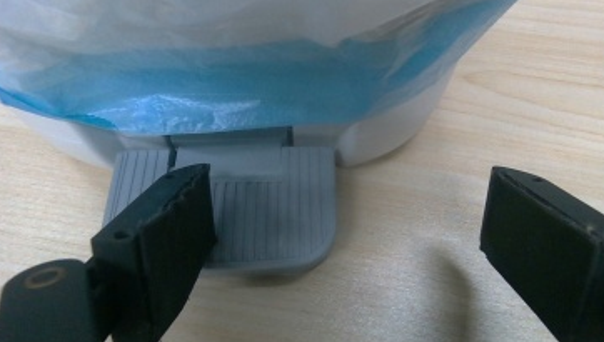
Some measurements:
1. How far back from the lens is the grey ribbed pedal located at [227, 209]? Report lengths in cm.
9.6
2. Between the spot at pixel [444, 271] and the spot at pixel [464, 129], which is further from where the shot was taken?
spot at pixel [464, 129]
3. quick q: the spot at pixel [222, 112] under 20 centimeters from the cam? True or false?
true
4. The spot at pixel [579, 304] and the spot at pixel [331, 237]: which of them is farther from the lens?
spot at pixel [331, 237]
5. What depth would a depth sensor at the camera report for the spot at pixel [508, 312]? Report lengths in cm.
10.5
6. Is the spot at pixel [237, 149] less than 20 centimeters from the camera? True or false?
true
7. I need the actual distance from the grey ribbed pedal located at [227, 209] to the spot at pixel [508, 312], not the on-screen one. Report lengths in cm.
8.6
